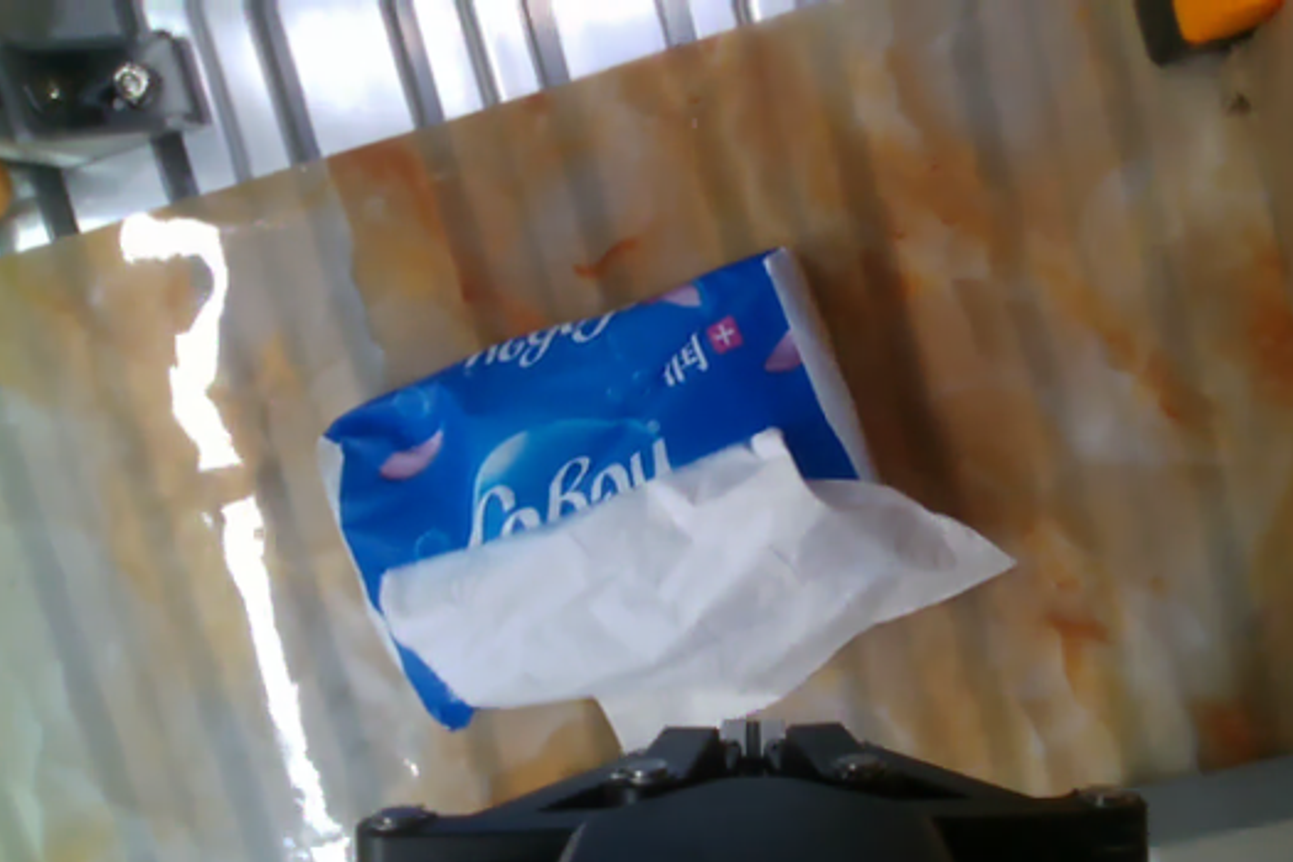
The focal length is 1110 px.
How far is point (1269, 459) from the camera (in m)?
0.34
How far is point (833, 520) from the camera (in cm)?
28.4
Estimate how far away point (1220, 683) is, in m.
0.34
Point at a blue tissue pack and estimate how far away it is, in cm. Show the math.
Pixel: (614, 395)
Edges: (335, 508), (834, 361)
Size in the image = sqrt((834 - 335)^2 + (508 - 361)^2) = 520 px
Physical size: about 14.2 cm
Depth = focal length * physical size / size in the image = 1110 * 14.2 / 520 = 30.3 cm
